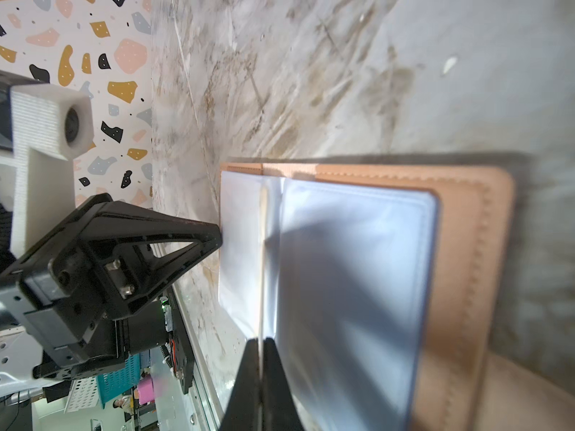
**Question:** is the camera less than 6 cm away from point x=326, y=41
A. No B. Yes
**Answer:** A. No

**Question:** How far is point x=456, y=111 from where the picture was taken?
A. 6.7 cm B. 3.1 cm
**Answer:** A. 6.7 cm

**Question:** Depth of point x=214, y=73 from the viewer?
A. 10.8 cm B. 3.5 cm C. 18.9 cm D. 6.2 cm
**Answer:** C. 18.9 cm

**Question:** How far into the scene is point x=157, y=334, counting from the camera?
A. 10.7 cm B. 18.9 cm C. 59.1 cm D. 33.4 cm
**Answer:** D. 33.4 cm

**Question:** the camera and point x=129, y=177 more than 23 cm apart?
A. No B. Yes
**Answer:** B. Yes

